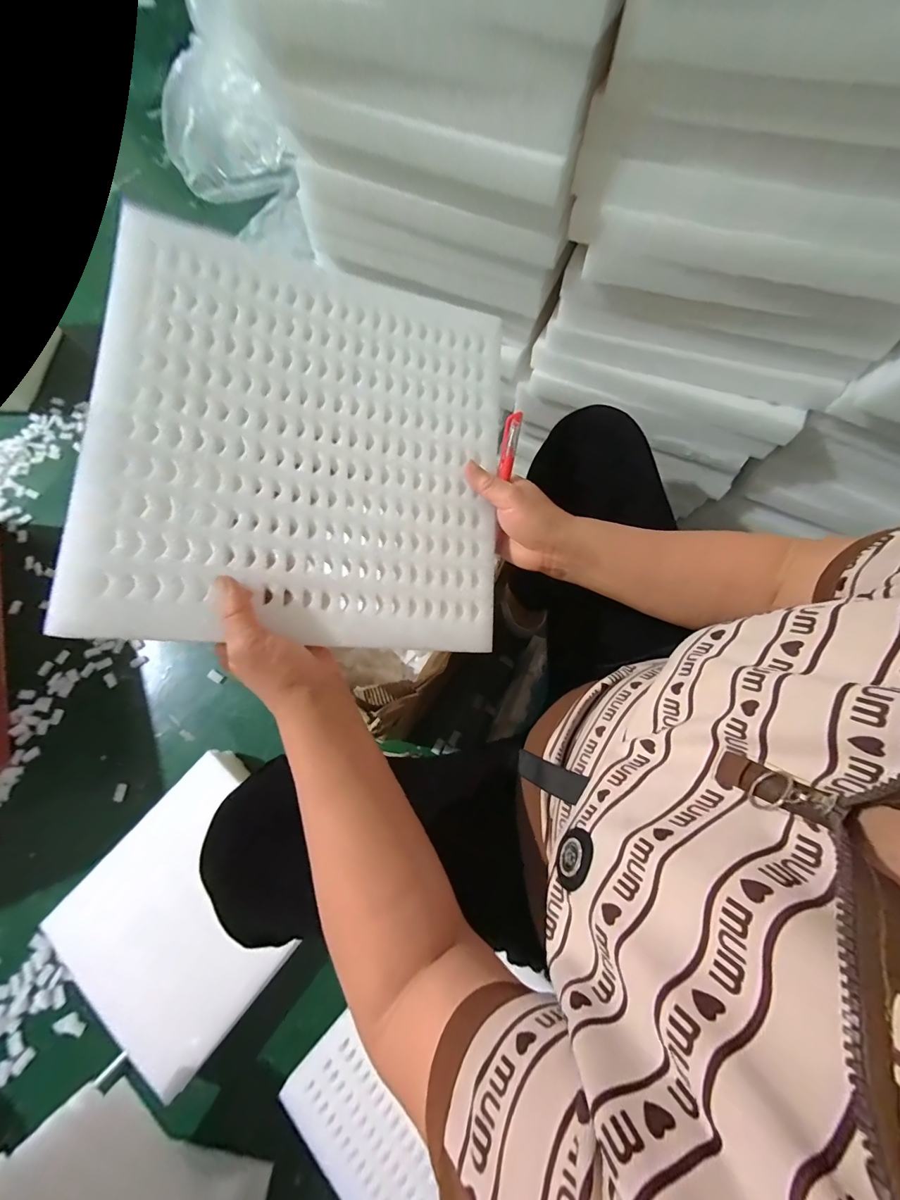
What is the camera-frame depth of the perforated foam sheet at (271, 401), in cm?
34.2
